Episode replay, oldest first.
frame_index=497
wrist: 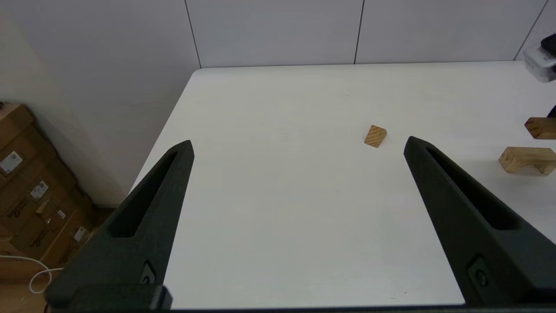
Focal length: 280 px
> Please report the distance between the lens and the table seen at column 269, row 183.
16.7 in
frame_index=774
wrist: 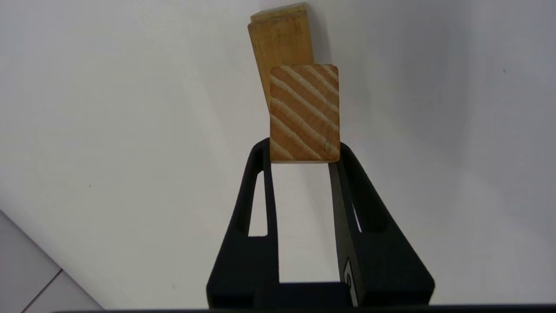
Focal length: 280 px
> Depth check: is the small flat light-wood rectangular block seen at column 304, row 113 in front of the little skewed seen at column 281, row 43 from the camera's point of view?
yes
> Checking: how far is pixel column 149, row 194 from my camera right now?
10.7 in
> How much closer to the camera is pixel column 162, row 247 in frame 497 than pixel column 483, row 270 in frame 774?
7.1 in
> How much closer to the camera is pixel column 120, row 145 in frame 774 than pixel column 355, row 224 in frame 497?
4.9 in
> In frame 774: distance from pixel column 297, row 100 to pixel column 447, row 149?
6.1 in
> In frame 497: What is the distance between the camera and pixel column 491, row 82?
25.1 in
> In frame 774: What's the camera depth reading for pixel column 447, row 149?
7.9 in
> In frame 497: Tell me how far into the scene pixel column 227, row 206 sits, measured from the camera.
15.5 in
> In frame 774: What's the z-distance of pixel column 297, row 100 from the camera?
3.9 in
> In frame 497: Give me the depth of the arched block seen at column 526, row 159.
16.0 in
